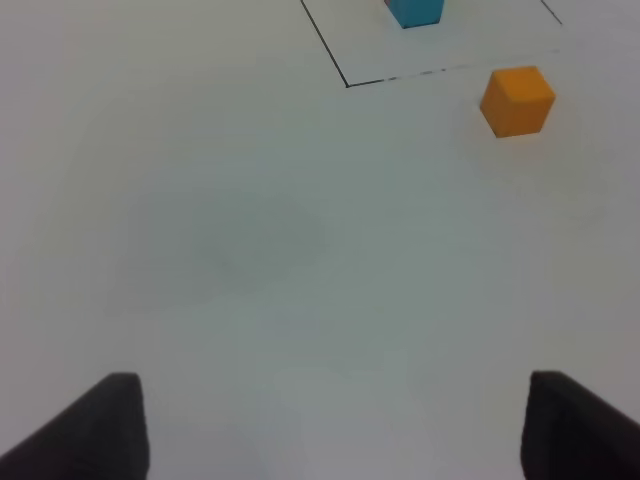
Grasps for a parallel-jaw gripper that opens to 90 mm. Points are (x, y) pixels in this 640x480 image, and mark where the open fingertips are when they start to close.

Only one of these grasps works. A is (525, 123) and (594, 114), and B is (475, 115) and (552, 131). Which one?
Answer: B

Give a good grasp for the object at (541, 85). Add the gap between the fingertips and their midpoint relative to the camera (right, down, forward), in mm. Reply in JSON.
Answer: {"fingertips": [[469, 121], [559, 107]], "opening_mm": 83, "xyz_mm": [160, -109, 513]}

